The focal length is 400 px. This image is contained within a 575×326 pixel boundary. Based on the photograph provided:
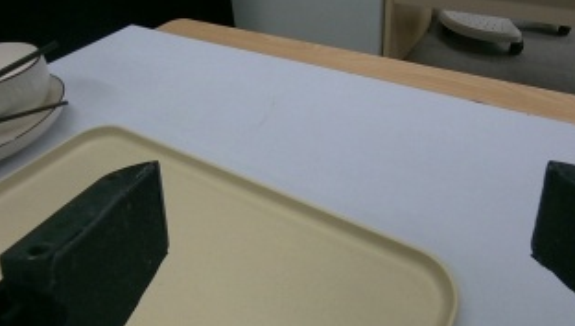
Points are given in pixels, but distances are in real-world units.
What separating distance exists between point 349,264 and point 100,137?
28.4cm

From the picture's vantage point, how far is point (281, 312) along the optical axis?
24.9 centimetres

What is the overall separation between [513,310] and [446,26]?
178.1 cm

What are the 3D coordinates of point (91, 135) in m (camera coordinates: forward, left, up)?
(0.407, 0.194, 0.028)

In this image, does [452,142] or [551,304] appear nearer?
[551,304]

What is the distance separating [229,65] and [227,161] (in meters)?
0.19

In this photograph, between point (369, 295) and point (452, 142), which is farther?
point (452, 142)

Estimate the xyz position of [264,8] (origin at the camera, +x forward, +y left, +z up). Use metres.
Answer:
(1.649, 0.093, 0.643)

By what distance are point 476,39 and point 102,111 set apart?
1.74 metres

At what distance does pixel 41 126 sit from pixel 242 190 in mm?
220

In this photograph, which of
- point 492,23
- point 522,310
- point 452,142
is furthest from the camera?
point 492,23

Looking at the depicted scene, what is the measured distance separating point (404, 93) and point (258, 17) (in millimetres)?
1392

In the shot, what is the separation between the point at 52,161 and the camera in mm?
387

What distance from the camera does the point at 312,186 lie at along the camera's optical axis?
332mm

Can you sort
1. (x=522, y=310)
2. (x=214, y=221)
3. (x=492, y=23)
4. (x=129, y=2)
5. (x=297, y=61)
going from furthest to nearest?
(x=492, y=23)
(x=129, y=2)
(x=297, y=61)
(x=214, y=221)
(x=522, y=310)

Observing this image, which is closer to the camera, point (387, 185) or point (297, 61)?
point (387, 185)

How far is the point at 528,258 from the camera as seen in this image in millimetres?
259

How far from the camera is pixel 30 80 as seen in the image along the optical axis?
40.2cm

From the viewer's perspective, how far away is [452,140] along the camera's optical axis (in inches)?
14.20

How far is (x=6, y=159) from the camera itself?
0.40 m

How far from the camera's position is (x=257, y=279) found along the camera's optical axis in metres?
0.27

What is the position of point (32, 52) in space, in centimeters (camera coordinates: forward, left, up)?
(42.7, 26.5, 11.5)

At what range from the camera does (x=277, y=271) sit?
0.27 meters
